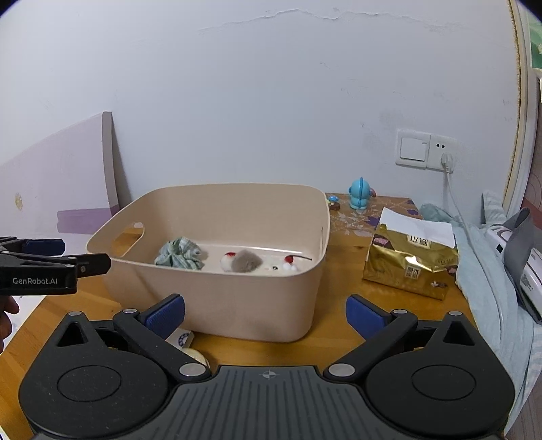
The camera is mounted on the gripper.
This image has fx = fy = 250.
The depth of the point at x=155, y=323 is 9.6 cm.
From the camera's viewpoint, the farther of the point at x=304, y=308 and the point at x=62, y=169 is the point at x=62, y=169.
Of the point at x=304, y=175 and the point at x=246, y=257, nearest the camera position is the point at x=246, y=257.
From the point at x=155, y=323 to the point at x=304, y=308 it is 16.5 cm.
